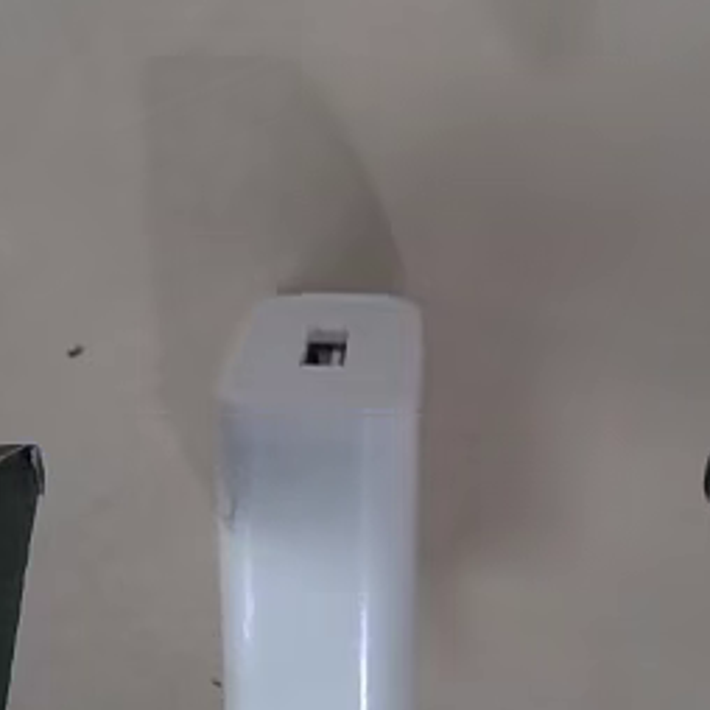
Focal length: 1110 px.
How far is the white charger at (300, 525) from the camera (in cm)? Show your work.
Actual span ~ 2.1 cm
Opposite edges: (219, 525), (415, 525)
Apparent span = 415 - 219 = 196 px
Distance from the camera = focal length * actual span / apparent span = 1110 * 2.1 / 196 = 11.9 cm
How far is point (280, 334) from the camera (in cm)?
13.5
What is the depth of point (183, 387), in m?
0.16
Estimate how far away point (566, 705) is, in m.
0.16
